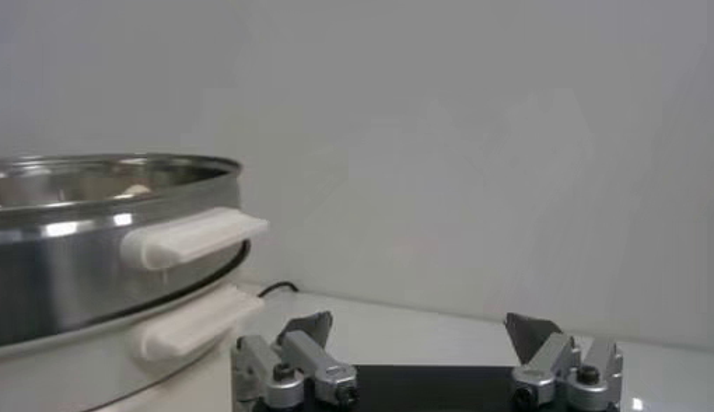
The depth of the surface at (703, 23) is 44.0 cm.
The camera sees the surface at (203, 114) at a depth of 72.9 cm.
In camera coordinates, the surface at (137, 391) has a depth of 30.7 cm.
